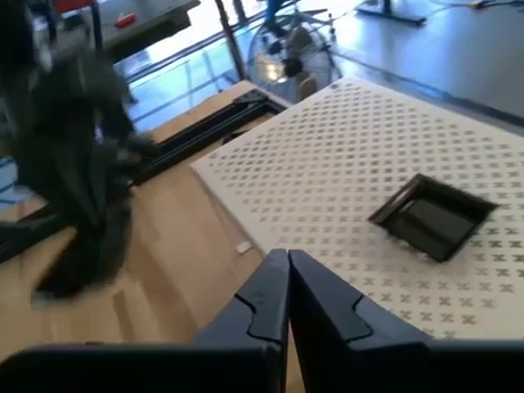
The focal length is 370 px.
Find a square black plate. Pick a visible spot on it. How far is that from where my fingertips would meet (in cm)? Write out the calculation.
Where the fingertips would meet: pixel (292, 261), depth ≈ 10.9 cm
Square black plate: pixel (433, 215), depth ≈ 26.5 cm
Forward = object depth − fingertip depth = 26.5 − 10.9 = 15.6 cm
Right of the fingertips ≈ 11.7 cm
Down from the fingertips ≈ -0.6 cm
Straight-line distance = √(forward² + right² + down²) = √(15.6² + 11.7² + (-0.6)²) = 19.5 cm
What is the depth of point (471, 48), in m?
2.355
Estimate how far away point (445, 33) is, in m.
2.607
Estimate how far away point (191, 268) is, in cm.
51.1
